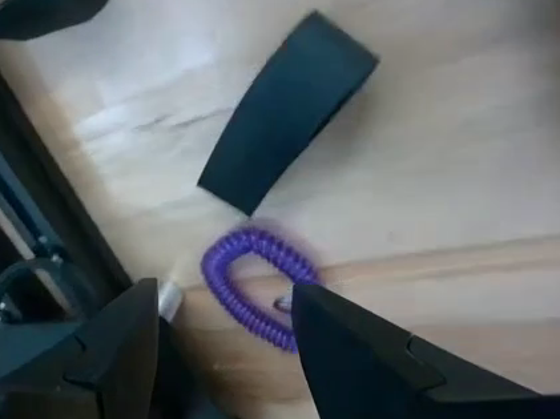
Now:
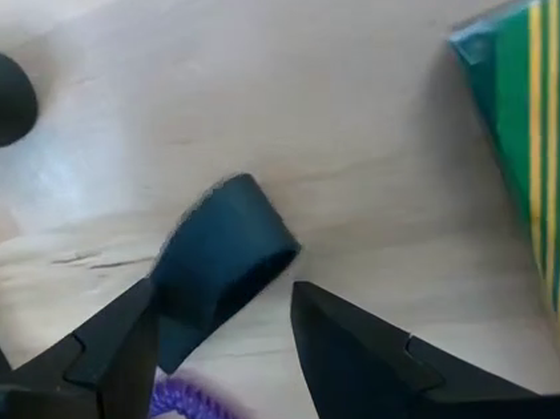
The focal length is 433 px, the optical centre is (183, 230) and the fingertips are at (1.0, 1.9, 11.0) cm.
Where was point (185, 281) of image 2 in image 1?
[259, 129]
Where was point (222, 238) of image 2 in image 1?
[298, 79]
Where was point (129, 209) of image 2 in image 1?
[204, 65]
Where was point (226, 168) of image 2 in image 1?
[299, 8]
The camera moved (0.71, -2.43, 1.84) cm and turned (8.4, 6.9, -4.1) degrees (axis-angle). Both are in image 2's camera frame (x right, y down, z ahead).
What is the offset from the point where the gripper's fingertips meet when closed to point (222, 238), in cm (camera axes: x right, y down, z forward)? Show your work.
Match in image 1: (298, 79)
Lens distortion: small
Without the rotation = (298, 79) rotated by (-8.4, -6.9, 4.1) degrees = (248, 156)
Disparity in y = 156 − 238 = -82 px
Pixels from centre = 156 − 230 = -74 px
Depth = (focal length × move down − pixels from centre × move ahead) ÷ disparity = (433 × (-2.43) − (-74) × 1.84) ÷ (-82) = (-1052.19 − (-136.16)) ÷ (-82) = -916.03 ÷ (-82) = 11.2 cm
Right of the camera = (x − centre x) × depth ÷ focal length = (222 − 183) × 11.2 ÷ 433 = 1.0 cm
Down from the camera = (y − centre y) × depth ÷ focal length = (238 − 230) × 11.2 ÷ 433 = 0.2 cm
Offset = (right, down, depth) − fingertips = (1.0, 0.2, 11.2) − (1.0, 1.9, 11.0) = (0.0, -1.7, 0.2) cm
Is that point where the fingertips would close? maybe
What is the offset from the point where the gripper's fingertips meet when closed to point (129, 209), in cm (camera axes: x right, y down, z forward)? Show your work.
Match in image 1: (204, 65)
Lens distortion: small
Without the rotation = (204, 65) rotated by (-8.4, -6.9, 4.1) degrees = (161, 134)
Disparity in y = 134 − 209 = -75 px
Pixels from centre = 134 − 230 = -96 px
Depth = (focal length × move down − pixels from centre × move ahead) ÷ disparity = (433 × (-2.43) − (-96) × 1.84) ÷ (-75) = (-1052.19 − (-176.64)) ÷ (-75) = -875.55 ÷ (-75) = 11.7 cm
Right of the camera = (x − centre x) × depth ÷ focal length = (129 − 183) × 11.7 ÷ 433 = -1.5 cm
Down from the camera = (y − centre y) × depth ÷ focal length = (209 − 230) × 11.7 ÷ 433 = -0.6 cm
Offset = (right, down, depth) − fingertips = (-1.5, -0.6, 11.7) − (1.0, 1.9, 11.0) = (-2.5, -2.5, 0.7) cm
Is that point where the fingertips would close? no
